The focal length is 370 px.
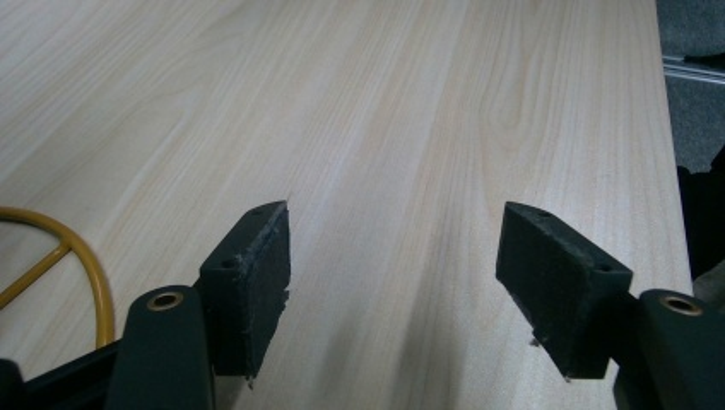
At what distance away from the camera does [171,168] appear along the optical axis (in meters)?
0.172

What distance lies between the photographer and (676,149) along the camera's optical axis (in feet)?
3.177

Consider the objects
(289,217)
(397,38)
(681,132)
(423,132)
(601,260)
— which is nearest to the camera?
(601,260)

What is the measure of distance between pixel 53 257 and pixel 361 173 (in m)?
0.129

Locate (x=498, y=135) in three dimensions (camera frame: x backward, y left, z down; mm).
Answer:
(-172, -63, -32)

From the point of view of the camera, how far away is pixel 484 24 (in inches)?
8.51

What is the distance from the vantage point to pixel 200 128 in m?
0.184

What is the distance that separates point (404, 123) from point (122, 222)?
0.436 feet

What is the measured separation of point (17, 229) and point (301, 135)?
12.8 centimetres

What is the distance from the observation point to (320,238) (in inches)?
5.86

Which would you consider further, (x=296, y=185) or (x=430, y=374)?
(x=296, y=185)

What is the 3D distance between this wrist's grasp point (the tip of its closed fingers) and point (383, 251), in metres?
0.033

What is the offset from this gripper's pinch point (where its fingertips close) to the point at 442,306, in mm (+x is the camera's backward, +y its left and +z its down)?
(-19, -19, 29)

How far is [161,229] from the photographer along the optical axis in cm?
15.5

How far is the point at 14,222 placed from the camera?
0.525 feet

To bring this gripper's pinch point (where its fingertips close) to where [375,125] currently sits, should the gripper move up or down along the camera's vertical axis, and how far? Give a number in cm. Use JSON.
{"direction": "up", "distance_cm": 4.6}

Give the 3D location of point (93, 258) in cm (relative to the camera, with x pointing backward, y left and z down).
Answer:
(-14.6, 10.7, 2.1)

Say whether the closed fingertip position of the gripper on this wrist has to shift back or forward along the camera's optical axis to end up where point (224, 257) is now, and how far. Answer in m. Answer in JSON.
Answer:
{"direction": "back", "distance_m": 0.040}

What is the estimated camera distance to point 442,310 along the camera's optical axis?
0.433ft

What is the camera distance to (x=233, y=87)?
19.8 centimetres

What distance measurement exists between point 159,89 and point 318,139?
9.8 centimetres

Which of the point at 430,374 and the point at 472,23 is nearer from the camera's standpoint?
the point at 430,374

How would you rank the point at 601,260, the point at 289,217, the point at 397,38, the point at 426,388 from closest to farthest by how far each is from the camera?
the point at 601,260 → the point at 426,388 → the point at 289,217 → the point at 397,38

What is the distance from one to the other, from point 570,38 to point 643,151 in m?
0.082

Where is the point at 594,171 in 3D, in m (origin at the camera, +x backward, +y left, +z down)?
(-0.160, -0.100, -0.015)

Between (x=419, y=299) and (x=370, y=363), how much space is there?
0.092ft

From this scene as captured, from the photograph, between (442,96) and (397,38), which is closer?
(442,96)
